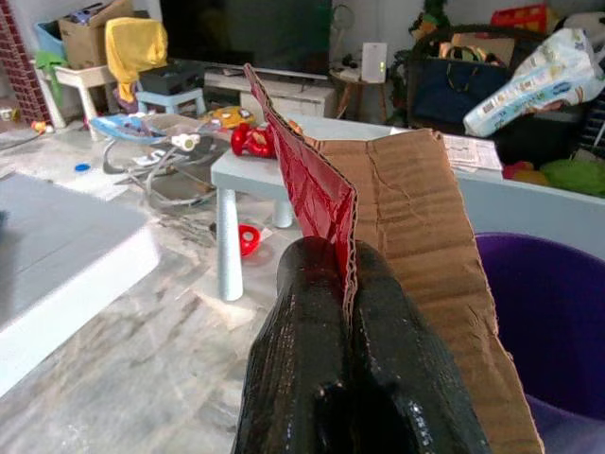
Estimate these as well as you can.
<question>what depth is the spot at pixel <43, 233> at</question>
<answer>0.318 m.</answer>
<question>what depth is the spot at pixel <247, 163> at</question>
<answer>1.008 m.</answer>
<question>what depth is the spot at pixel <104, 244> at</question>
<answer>0.307 m.</answer>
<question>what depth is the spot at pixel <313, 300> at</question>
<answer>0.067 m.</answer>
